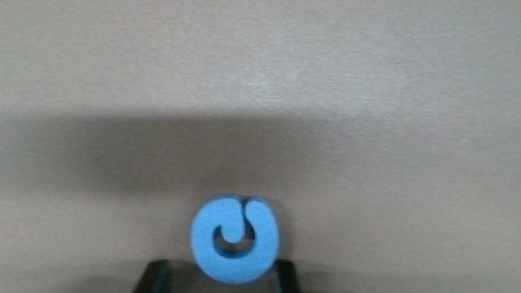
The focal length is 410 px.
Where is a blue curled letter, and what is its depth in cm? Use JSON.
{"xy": [225, 214], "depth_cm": 14.5}
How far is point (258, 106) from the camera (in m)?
0.154
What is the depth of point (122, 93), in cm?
15.4
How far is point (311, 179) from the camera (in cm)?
15.4
